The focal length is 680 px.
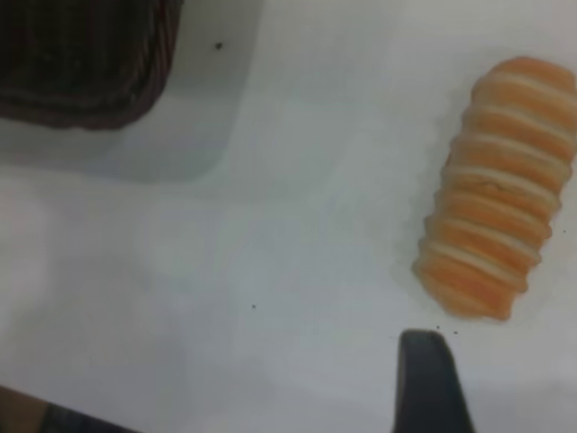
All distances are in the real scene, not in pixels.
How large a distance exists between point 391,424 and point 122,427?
15.6 cm

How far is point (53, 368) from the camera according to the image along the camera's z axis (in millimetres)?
422

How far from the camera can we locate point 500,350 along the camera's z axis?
1.235ft

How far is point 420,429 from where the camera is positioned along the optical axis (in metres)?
0.092

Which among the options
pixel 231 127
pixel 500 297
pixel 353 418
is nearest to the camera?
pixel 500 297

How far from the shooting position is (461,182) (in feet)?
1.193

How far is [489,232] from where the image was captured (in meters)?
0.348

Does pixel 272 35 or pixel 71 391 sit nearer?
pixel 71 391

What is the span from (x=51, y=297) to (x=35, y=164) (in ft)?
0.303

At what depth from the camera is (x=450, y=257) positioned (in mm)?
353

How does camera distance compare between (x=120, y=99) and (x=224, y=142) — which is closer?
(x=120, y=99)

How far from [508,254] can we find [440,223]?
3.8 centimetres

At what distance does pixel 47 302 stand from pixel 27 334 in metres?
0.022

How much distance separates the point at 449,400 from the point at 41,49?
41.5cm

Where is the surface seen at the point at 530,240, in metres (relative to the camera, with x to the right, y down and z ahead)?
(0.124, 0.012, 0.352)

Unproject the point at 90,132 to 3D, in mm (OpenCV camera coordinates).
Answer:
(-132, -56, 460)

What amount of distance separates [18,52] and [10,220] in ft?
0.359

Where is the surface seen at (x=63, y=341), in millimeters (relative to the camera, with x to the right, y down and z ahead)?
(-138, 76, 425)

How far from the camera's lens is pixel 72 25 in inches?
17.53

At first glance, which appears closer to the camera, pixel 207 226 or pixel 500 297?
pixel 500 297

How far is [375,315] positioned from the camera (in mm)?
393

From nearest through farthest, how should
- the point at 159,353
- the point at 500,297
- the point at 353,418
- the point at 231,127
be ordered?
the point at 500,297
the point at 353,418
the point at 159,353
the point at 231,127

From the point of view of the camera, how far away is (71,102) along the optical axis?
358mm
